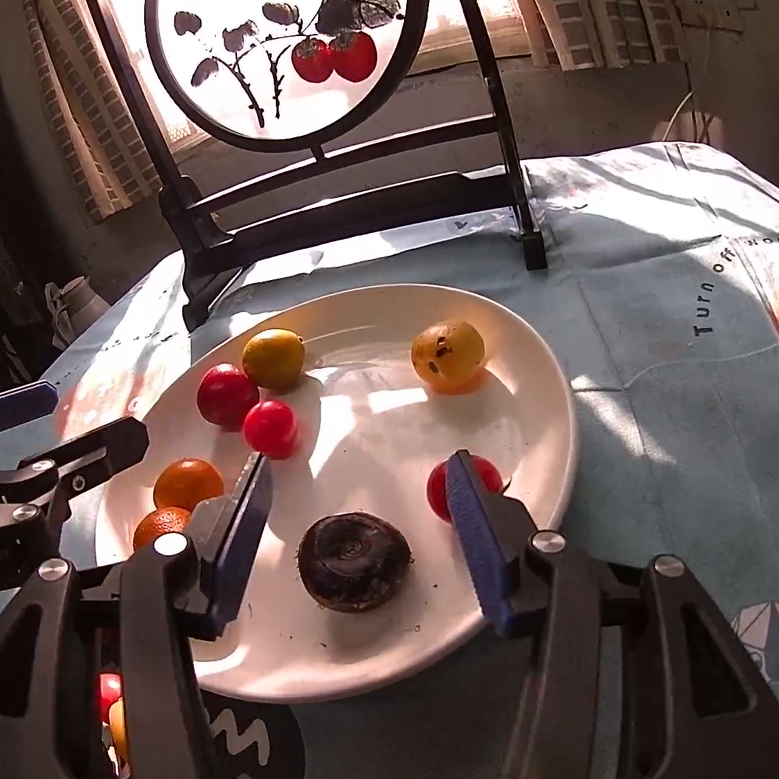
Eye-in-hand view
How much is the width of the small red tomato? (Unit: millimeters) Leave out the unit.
33
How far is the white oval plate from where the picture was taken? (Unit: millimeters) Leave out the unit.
179
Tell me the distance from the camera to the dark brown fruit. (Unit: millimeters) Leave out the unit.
145
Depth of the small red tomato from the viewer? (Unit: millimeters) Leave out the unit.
224
